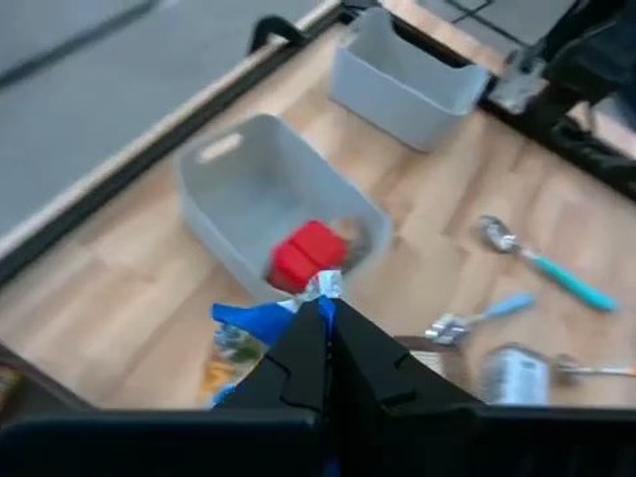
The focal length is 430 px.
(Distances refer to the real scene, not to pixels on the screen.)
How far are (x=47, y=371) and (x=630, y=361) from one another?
2.083 feet

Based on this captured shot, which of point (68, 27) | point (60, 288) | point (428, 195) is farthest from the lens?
point (68, 27)

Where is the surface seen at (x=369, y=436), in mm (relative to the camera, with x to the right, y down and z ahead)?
(8, 31, 67)

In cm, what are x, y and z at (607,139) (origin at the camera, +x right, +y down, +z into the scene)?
(48.1, -16.5, 75.7)

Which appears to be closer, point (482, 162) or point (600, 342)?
point (600, 342)

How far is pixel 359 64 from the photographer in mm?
572

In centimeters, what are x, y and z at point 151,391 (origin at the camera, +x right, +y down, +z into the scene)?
(-14.6, 13.5, 36.3)

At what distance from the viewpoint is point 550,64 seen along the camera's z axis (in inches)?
24.69

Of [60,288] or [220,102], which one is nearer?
[60,288]

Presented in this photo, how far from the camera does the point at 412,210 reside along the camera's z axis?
0.56 m

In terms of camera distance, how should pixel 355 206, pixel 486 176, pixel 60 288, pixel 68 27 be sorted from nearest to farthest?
pixel 60 288 < pixel 355 206 < pixel 486 176 < pixel 68 27

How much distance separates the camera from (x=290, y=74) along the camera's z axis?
632 millimetres

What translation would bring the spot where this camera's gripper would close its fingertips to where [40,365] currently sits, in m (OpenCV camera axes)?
(-0.239, 0.089, 0.236)

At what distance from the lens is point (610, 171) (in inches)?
27.33

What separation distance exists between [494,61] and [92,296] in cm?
76.8

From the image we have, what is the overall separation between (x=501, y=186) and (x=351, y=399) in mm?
625

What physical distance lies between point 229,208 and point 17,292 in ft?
0.73

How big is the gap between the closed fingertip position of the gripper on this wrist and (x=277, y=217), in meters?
0.39

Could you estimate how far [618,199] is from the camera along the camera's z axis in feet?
2.30

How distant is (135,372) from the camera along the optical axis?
367 mm

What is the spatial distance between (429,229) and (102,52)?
1.67 m

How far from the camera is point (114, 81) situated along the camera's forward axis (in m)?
1.60

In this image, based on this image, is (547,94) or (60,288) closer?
(60,288)

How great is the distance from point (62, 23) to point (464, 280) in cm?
192.5

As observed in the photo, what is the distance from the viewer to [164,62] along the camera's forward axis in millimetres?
1732

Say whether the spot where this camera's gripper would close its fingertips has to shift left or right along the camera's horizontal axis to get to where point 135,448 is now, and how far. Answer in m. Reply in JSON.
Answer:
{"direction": "left", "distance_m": 0.016}

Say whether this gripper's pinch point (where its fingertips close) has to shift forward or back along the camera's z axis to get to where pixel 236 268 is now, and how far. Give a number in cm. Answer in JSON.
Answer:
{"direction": "forward", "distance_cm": 30.9}
